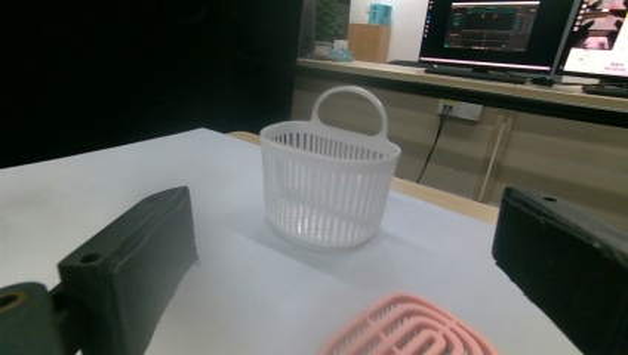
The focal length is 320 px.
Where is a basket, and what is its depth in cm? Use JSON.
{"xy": [328, 184], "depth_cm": 27.5}
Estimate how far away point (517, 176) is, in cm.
132.2
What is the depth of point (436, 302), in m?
0.25
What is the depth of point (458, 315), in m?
0.24
